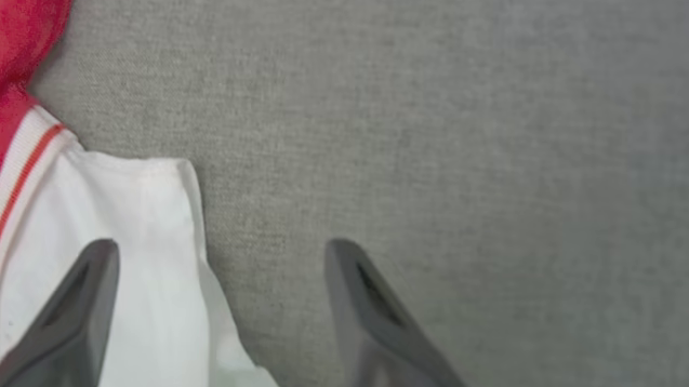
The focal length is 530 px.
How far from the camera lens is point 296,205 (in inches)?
6.56

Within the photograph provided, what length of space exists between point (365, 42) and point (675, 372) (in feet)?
0.421

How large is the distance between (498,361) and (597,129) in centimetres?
7.4

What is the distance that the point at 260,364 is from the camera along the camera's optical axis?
0.159m

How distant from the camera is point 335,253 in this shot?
103 millimetres

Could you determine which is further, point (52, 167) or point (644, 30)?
point (644, 30)

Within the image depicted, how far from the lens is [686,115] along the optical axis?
0.578ft

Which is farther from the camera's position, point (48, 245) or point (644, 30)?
point (644, 30)

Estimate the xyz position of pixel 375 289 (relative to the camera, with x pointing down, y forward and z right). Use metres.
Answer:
(0.017, 0.096, 0.005)

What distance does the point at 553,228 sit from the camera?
168mm

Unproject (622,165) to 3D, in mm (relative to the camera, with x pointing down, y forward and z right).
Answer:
(-8, 172, 77)

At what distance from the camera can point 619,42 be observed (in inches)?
7.10

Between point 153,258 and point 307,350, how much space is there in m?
0.055

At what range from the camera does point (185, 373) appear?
5.67 inches

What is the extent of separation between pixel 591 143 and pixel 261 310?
0.108 m

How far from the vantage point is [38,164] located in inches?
6.27

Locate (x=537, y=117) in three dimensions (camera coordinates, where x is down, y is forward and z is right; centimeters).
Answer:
(-2.2, 17.4, 5.5)

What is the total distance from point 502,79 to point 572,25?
0.027 meters

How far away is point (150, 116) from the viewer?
6.73 inches

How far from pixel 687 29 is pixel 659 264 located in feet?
0.233
